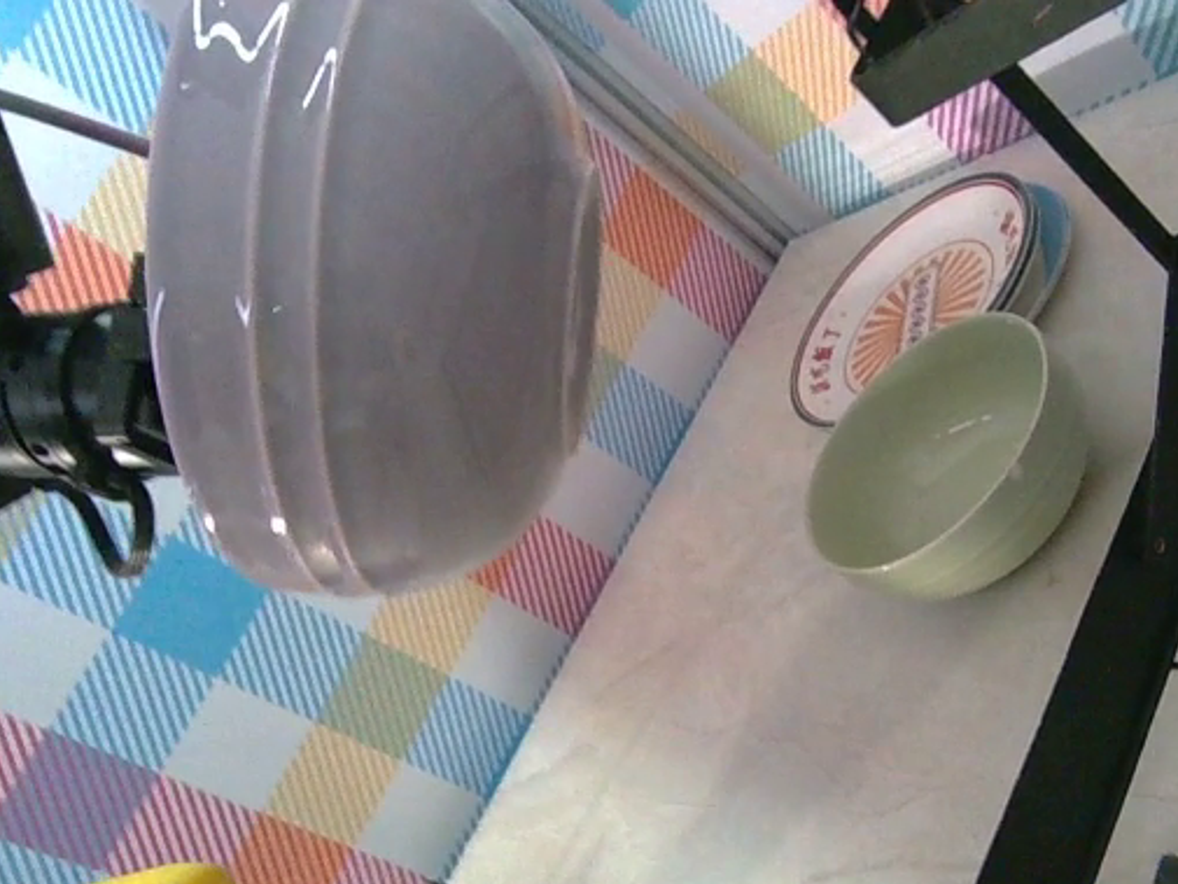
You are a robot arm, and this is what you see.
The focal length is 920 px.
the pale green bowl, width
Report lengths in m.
~0.143 meters
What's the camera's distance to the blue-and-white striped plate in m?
~0.556 meters
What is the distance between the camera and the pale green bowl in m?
~0.512 meters
